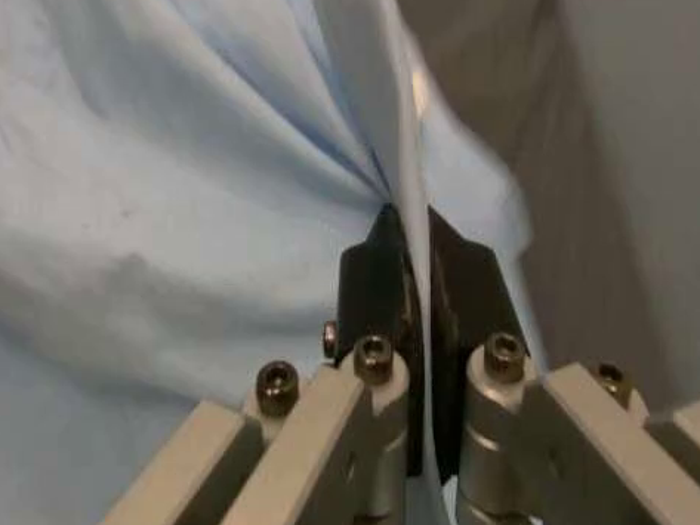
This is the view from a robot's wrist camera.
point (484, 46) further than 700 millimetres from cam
no
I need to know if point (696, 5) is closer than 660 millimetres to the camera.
yes
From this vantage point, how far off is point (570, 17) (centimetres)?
Around 50.2 centimetres.
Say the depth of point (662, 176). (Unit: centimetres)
Roughly 41.0 centimetres from the viewpoint.
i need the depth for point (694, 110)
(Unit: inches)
About 15.2 inches from the camera.
